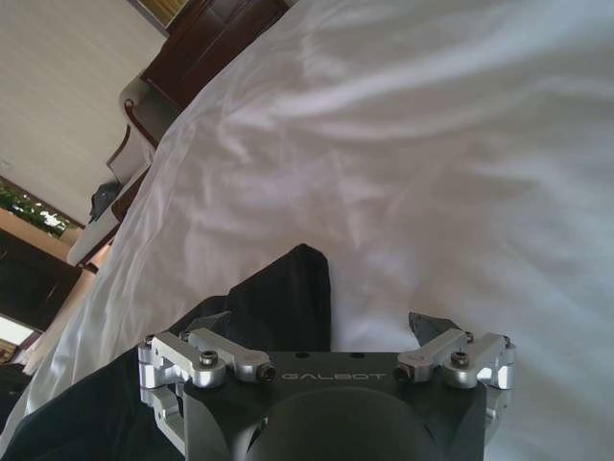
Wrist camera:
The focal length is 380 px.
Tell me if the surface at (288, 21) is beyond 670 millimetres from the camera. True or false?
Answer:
True
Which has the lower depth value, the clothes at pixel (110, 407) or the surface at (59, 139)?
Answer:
The clothes at pixel (110, 407)
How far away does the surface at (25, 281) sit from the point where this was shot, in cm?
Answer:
Around 434.3 centimetres
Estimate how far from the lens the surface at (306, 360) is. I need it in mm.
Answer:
Around 137 millimetres
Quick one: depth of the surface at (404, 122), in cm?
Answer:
Around 35.7 centimetres
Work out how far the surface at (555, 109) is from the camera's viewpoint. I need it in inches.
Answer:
Around 9.1 inches
